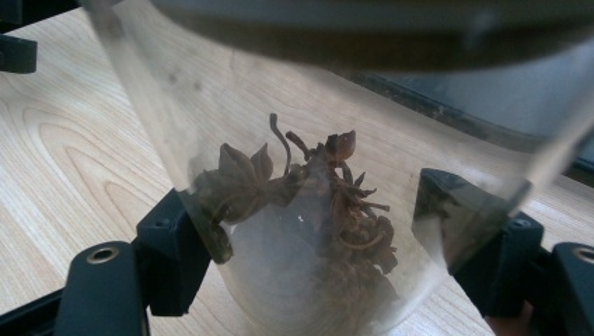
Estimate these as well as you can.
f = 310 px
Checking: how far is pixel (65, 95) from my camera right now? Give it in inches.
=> About 9.7 inches
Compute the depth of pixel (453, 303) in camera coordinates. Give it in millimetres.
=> About 143 millimetres
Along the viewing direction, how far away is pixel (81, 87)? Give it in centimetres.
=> About 25.3 centimetres
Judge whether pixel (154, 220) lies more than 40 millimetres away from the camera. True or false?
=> True
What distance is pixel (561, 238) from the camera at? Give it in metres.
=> About 0.164 metres
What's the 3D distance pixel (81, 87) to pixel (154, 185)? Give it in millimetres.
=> About 136 millimetres
